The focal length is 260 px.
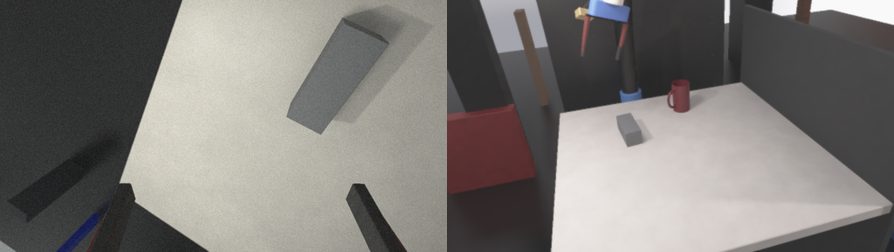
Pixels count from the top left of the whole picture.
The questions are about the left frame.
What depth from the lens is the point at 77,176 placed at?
6.697 feet

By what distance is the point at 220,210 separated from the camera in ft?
1.867

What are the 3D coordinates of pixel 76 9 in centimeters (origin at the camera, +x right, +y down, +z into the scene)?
(-80.1, -63.0, 140.0)

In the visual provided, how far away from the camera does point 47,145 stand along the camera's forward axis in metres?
2.114

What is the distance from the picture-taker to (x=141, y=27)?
1316 millimetres

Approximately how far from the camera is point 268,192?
0.498 m

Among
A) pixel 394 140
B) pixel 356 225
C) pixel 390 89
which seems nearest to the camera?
pixel 390 89

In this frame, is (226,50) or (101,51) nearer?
(226,50)

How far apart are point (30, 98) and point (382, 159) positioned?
7.395 ft

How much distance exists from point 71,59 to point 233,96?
1540 mm

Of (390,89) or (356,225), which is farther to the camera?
(356,225)

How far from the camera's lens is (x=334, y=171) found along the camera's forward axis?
0.428m

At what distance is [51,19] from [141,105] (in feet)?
2.303

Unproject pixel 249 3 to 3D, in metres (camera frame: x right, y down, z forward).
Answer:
(0.035, -0.167, 0.351)

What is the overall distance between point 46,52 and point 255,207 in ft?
5.706

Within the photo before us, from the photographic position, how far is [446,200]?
0.386 meters

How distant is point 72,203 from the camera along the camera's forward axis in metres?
2.425
